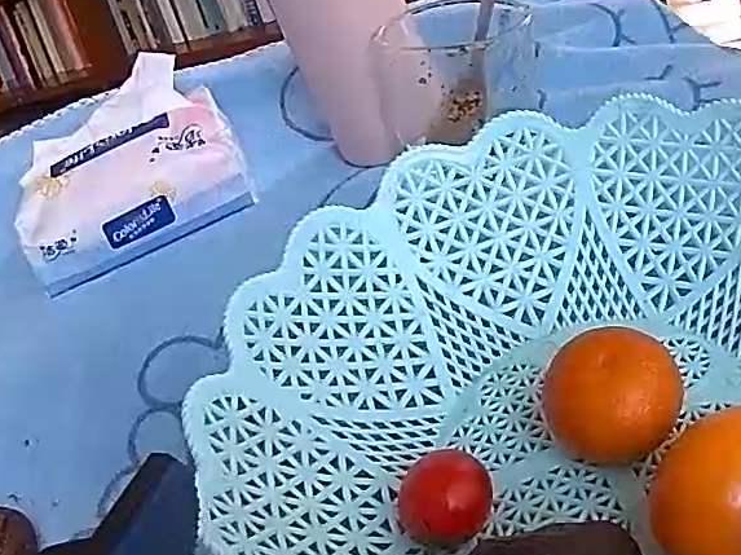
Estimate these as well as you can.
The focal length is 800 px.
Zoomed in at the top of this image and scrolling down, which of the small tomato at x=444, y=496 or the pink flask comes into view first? the pink flask
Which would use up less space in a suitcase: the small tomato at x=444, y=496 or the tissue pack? the small tomato
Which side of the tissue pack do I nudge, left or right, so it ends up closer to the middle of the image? left
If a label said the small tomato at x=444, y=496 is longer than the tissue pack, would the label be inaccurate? yes
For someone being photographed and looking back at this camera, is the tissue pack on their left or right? right
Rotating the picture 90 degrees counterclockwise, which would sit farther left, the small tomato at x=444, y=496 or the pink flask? the pink flask
